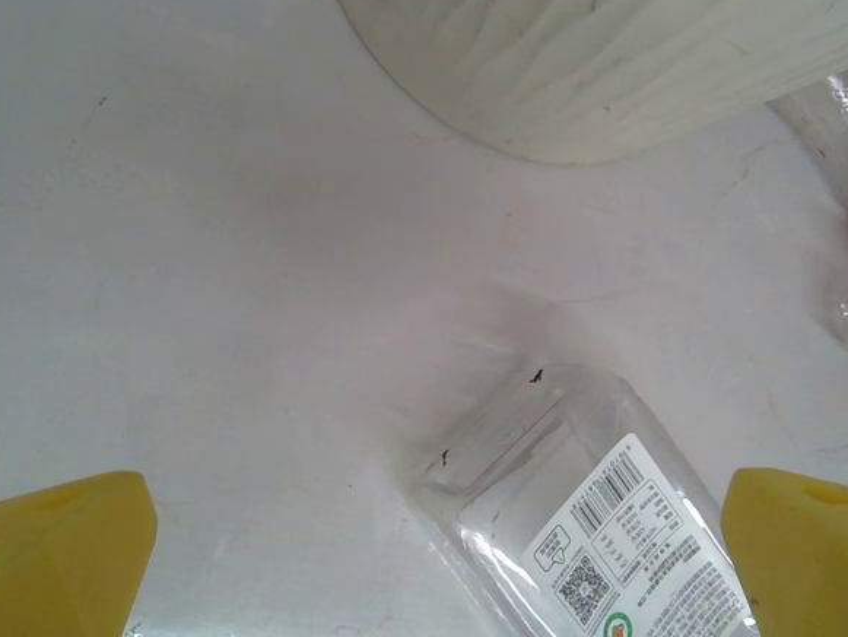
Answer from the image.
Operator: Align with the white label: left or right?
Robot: Right.
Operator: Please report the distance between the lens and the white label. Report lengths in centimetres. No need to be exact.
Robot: 20 cm.
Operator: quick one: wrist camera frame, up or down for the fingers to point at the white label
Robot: Down.
